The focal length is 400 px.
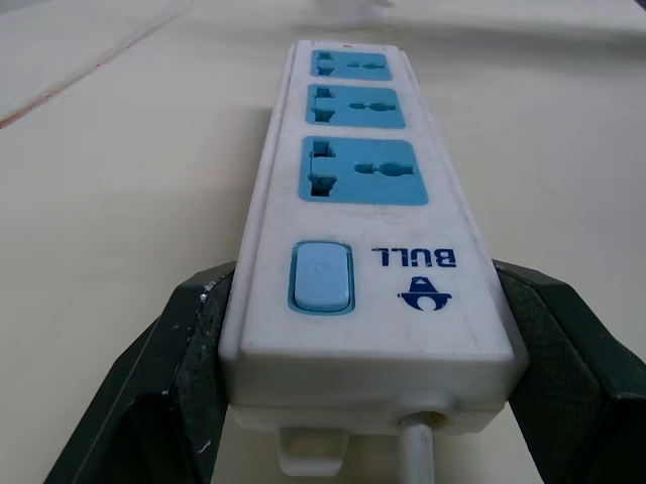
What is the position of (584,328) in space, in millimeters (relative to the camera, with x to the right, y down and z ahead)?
(42, 14, 63)

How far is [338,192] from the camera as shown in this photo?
0.334 feet

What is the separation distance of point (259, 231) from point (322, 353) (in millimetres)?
34

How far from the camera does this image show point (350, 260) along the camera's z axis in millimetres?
83

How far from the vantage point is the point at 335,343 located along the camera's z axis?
0.069 m

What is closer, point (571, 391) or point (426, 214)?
point (571, 391)

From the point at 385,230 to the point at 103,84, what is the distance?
22.0 centimetres

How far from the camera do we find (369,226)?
0.092m

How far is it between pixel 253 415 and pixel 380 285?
0.120ft

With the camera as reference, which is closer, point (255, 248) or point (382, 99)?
point (255, 248)

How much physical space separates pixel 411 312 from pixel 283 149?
0.211 feet

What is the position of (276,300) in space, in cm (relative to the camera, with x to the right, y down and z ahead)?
(-0.9, 1.1, 7.5)

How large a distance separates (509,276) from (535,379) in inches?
0.78

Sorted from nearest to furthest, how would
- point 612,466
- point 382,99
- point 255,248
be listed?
point 612,466
point 255,248
point 382,99

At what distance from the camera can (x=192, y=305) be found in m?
0.068

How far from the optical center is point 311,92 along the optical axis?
5.81 inches

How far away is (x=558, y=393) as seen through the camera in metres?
0.064

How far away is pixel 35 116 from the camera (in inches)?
7.95

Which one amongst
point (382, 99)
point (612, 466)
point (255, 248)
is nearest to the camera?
point (612, 466)

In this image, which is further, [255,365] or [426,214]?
[426,214]

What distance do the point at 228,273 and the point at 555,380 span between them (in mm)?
62

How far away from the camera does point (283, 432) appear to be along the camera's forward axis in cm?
8.4

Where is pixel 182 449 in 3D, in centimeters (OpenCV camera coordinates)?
(-2.2, 3.2, 6.1)
